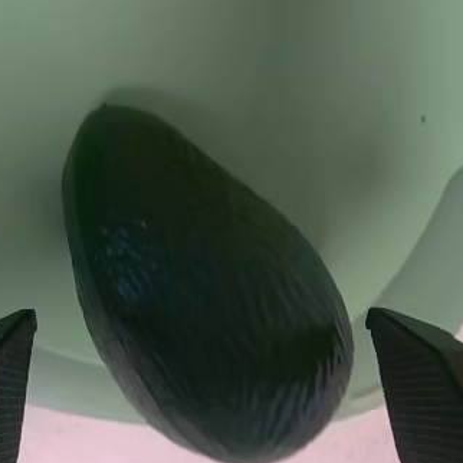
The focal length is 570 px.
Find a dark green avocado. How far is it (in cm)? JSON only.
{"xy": [216, 317], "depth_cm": 11.0}
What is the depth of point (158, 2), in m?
0.145
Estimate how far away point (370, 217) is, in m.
0.166
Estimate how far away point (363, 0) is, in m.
0.151
